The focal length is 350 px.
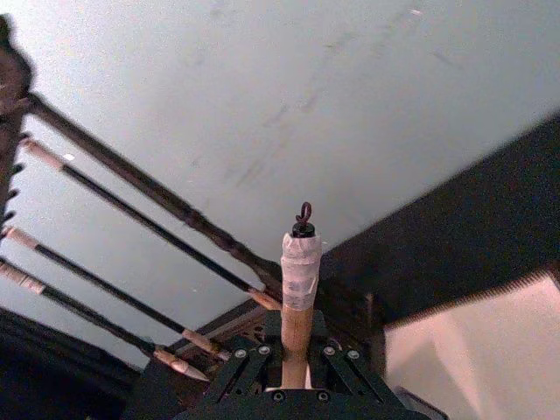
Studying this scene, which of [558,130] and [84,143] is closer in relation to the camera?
[84,143]

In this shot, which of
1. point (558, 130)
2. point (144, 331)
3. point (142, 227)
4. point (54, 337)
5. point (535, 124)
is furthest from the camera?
point (54, 337)

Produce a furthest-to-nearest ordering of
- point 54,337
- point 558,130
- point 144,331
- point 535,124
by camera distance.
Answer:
point 54,337, point 144,331, point 535,124, point 558,130

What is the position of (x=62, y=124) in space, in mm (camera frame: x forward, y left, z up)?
(211, 133, 53)

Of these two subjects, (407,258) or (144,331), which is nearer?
(407,258)

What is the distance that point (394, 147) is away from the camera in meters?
0.365

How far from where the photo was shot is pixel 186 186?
46.8cm

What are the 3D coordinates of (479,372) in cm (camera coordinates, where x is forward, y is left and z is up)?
(22.8, -13.5, -10.8)

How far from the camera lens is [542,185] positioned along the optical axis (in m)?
0.270

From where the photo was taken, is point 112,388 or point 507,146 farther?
point 112,388

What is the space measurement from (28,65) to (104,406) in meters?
1.027

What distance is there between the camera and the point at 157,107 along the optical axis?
1.284ft

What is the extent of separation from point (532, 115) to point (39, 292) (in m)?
0.510

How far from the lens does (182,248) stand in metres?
0.247

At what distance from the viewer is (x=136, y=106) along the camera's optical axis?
0.396 meters

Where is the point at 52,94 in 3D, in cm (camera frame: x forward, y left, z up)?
(40.9, 27.0, 13.9)

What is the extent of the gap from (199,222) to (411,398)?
0.176 m

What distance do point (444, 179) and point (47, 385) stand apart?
1058mm

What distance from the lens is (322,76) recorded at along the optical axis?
0.331m

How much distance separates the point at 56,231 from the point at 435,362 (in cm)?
62.8

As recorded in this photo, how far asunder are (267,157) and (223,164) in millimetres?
59

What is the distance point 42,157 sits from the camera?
217 millimetres

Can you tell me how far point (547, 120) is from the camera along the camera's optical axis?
0.307 metres
